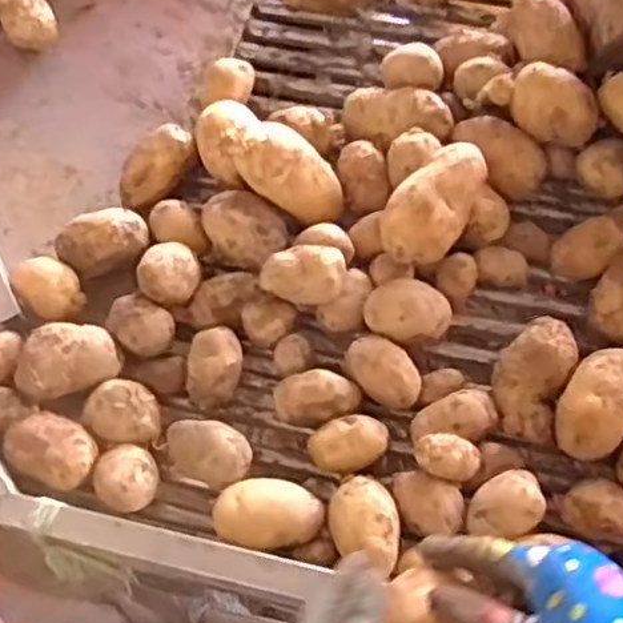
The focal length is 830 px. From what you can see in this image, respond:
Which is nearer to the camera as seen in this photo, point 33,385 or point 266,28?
point 33,385

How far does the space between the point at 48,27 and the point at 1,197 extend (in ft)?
0.676

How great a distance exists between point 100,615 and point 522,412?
2.993ft

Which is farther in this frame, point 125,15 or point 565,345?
point 125,15

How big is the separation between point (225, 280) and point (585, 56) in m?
0.408

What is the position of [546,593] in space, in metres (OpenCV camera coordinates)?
(0.125, 0.150, 0.428)

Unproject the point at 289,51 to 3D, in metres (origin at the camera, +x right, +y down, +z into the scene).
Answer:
(-0.023, -0.278, 0.943)

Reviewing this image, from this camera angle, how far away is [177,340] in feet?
2.506

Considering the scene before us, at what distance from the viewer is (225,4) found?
38.31 inches

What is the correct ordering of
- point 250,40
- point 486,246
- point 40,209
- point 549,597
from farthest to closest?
1. point 250,40
2. point 40,209
3. point 486,246
4. point 549,597

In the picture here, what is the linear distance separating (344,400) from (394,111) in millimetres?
298

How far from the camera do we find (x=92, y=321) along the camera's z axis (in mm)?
762

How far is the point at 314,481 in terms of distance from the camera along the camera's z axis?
2.367 ft

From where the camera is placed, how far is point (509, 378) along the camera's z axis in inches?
27.09

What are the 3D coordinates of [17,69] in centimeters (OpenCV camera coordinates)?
(-32.7, -26.5, 97.4)

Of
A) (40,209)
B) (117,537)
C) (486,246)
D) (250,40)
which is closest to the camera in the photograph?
(117,537)

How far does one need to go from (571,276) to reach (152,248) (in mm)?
380

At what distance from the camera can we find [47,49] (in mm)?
963

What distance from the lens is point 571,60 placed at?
0.820m

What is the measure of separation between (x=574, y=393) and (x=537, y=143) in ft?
0.876

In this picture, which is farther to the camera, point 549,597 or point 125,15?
point 125,15

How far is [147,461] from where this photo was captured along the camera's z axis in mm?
680

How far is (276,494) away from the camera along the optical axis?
2.118 feet
